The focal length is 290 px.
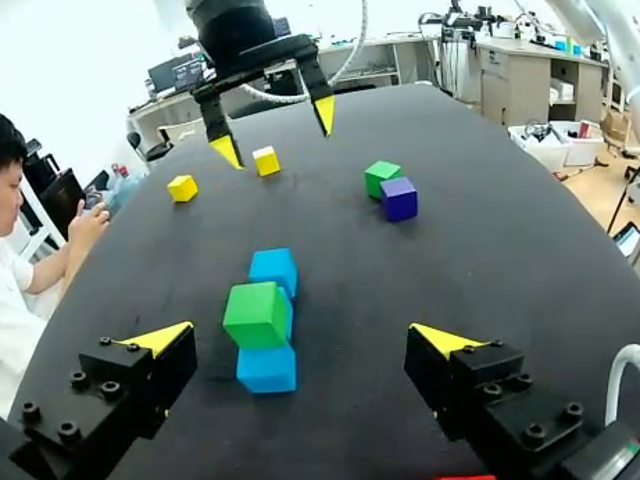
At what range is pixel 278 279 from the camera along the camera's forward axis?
0.23m

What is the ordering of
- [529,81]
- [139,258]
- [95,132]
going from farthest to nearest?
[95,132] → [529,81] → [139,258]

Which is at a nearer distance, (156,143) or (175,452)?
(175,452)

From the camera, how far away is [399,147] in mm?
403

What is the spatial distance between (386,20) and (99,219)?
113.71 inches

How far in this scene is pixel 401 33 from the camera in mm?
2154

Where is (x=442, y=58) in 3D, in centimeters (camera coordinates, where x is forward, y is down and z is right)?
(205.0, -156.2, 111.1)

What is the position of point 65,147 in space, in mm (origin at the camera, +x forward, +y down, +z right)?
(1469, -655, -1871)

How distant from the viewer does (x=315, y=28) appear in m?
2.29

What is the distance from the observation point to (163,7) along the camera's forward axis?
2141 mm

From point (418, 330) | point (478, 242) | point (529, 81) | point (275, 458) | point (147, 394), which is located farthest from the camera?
point (529, 81)

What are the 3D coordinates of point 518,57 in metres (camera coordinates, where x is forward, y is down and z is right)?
(1.225, -1.084, 1.258)

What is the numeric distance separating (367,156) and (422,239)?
7.32 inches

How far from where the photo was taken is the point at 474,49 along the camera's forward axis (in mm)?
1564

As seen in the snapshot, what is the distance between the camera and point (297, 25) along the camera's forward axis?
2.28 m

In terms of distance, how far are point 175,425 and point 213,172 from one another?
1.334ft

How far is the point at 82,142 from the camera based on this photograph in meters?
1.65

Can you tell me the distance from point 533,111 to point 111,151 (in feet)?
10.94

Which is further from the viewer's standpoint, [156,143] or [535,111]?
[156,143]

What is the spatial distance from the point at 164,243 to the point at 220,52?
24.2cm

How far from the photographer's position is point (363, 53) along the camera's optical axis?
236.9 cm

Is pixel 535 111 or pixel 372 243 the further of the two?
pixel 535 111

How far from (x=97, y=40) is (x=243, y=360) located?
10.089 feet
